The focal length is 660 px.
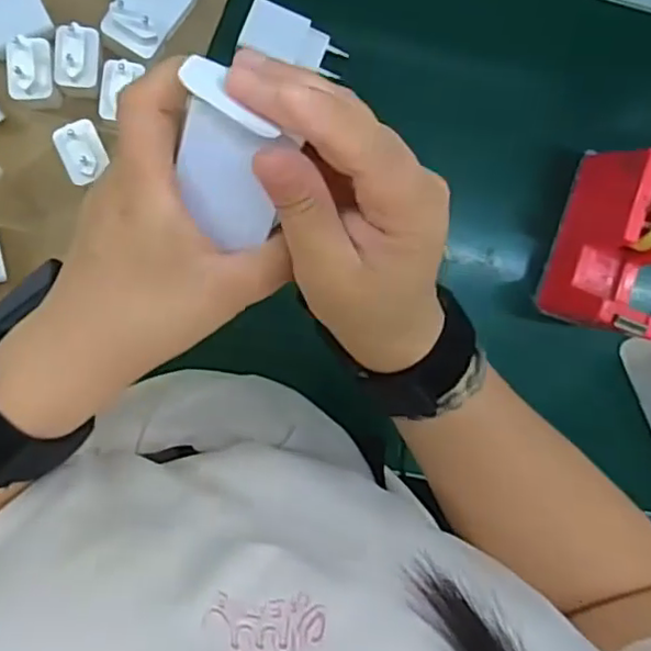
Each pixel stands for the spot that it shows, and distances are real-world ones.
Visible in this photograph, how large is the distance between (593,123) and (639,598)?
0.49 meters

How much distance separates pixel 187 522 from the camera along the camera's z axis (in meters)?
0.25

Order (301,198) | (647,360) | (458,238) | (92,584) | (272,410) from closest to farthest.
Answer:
(92,584) < (301,198) < (272,410) < (647,360) < (458,238)

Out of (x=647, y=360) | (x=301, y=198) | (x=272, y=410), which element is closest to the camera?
(x=301, y=198)

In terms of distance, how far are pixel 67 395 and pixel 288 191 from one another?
111 millimetres

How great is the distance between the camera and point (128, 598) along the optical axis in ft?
0.68

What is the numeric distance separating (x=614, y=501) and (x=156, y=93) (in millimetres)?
277

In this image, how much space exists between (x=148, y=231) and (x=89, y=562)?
108 mm

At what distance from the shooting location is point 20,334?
25.0cm

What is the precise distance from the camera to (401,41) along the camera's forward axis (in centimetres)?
75.3

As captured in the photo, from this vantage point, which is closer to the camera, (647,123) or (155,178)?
(155,178)

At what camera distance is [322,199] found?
0.23 metres

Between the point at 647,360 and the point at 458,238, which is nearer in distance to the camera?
the point at 647,360

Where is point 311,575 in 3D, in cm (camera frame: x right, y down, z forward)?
(-0.6, 7.7, 23.3)

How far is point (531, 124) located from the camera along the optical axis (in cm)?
72.5

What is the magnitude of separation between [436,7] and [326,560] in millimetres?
665

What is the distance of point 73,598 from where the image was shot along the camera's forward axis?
20.3 centimetres

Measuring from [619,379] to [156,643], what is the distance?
480mm

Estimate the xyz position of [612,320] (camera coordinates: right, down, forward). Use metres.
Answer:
(0.191, -0.010, 0.477)

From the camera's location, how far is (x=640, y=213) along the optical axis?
18.76 inches

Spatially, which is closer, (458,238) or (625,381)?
(625,381)

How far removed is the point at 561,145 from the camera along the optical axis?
712mm

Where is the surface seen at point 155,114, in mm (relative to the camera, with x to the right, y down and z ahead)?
(-60, -75, 218)
